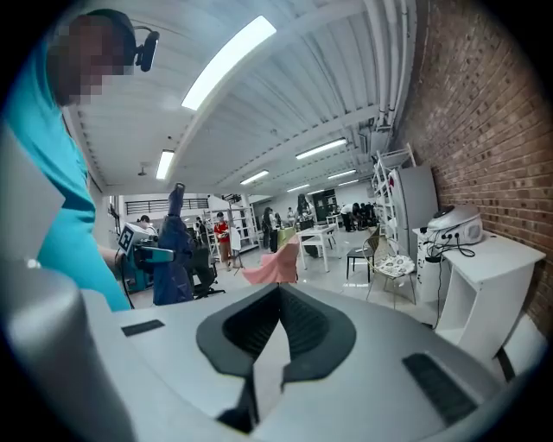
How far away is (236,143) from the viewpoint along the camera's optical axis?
2454mm

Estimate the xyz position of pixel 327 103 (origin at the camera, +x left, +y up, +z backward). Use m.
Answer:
(-0.768, 1.946, -1.646)

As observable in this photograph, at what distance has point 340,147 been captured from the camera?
3206 millimetres

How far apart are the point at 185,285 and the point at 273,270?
119.2 centimetres

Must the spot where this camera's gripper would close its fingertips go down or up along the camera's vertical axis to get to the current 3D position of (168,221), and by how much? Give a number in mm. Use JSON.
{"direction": "up", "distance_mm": 54}

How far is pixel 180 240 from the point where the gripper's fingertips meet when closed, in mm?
280

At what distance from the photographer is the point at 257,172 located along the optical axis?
3.790m

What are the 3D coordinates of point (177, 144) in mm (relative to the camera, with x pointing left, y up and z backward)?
(1954, 1468, -1898)

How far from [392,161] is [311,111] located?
1660 millimetres

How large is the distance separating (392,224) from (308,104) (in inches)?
101.48

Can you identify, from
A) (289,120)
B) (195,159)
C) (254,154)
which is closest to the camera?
(289,120)

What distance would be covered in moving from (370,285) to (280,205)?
138.81 inches

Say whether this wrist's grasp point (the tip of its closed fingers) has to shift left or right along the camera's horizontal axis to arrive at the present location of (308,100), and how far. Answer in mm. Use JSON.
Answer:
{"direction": "right", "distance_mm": 426}

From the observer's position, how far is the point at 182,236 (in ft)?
0.894

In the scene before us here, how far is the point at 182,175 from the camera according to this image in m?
3.013

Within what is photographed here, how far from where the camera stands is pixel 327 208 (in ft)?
15.360

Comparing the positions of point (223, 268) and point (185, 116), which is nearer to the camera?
point (185, 116)

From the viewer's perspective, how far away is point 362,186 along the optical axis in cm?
436.0

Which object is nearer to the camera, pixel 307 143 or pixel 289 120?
pixel 289 120

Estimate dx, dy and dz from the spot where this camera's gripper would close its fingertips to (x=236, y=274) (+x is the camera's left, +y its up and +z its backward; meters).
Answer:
(1.018, -1.169, -2.717)

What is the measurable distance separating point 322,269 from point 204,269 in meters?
2.053

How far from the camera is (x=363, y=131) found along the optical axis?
7.436 feet

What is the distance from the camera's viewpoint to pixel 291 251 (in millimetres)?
1411

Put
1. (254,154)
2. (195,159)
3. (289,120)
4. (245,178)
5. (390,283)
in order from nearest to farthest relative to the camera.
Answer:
(390,283) → (289,120) → (195,159) → (254,154) → (245,178)

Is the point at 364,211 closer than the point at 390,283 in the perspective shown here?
No

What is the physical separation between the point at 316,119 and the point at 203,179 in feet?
11.232

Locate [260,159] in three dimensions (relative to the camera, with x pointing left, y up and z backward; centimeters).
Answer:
(53.9, 166.7, -326.9)
